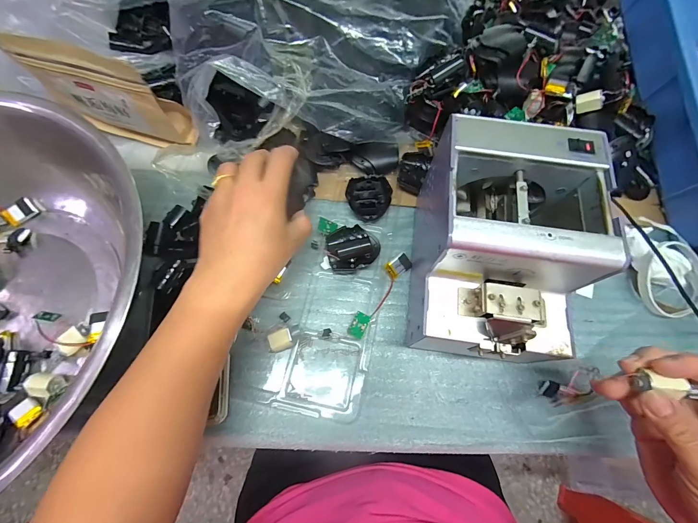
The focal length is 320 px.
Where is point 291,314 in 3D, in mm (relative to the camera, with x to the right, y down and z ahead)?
(-63, 57, 345)

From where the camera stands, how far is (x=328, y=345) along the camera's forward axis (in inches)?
13.13

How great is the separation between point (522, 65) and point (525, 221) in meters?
0.226

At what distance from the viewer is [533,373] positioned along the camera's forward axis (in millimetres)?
333

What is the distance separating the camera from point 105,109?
1.231 ft

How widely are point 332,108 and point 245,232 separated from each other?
0.175m

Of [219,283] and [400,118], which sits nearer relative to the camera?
[219,283]

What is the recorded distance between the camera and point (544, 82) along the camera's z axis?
14.01 inches

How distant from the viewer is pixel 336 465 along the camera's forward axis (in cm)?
42.6

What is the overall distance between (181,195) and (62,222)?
0.131m

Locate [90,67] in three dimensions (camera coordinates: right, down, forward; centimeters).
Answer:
(-25.9, -19.4, 31.6)

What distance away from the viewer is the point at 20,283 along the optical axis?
34.3 cm

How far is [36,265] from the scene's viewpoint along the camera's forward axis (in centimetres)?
35.3

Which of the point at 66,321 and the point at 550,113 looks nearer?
the point at 66,321

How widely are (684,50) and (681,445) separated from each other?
1.359 ft

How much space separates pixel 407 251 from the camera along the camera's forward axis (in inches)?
14.62

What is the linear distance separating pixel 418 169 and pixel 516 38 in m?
0.173

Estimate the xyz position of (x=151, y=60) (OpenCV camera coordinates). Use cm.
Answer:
(-26.6, -27.2, 42.6)

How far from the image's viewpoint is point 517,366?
0.333 meters

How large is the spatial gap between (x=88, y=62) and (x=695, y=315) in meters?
0.666

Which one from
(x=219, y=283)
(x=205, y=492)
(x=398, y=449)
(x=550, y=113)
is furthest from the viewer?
(x=205, y=492)

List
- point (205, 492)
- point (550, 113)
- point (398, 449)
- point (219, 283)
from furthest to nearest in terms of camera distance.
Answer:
point (205, 492) > point (550, 113) > point (398, 449) > point (219, 283)

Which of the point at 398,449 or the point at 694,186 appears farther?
the point at 694,186
